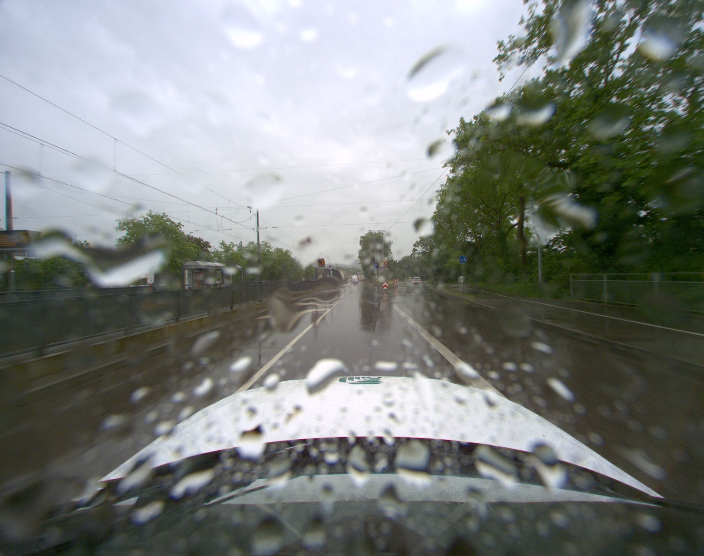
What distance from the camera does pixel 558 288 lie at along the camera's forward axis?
48.0 ft

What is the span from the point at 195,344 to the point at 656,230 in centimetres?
1733

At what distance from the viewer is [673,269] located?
9.79 meters

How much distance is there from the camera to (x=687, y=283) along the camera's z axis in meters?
8.27

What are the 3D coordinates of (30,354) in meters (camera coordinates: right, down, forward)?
(-4.84, 1.14, 3.90)

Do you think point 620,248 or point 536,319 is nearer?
point 536,319

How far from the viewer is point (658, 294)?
9.28 meters

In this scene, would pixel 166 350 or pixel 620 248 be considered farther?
pixel 620 248

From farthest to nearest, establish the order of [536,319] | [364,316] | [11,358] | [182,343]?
1. [364,316]
2. [536,319]
3. [182,343]
4. [11,358]

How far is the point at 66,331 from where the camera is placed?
429 cm

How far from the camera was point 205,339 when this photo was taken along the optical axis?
22.6ft

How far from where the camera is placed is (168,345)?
574cm

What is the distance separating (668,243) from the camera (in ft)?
32.6

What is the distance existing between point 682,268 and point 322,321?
25163 mm

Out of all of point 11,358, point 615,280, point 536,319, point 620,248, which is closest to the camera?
point 11,358

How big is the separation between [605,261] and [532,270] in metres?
7.62

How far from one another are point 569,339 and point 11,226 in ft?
132

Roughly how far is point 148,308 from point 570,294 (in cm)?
1767

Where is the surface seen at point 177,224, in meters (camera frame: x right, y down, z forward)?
(-28.16, -8.14, 41.42)

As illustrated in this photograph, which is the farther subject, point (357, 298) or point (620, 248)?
point (357, 298)

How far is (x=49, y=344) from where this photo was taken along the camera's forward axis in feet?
13.3

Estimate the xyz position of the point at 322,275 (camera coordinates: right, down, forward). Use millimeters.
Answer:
(-4314, -165, 32753)

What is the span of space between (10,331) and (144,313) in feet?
7.27
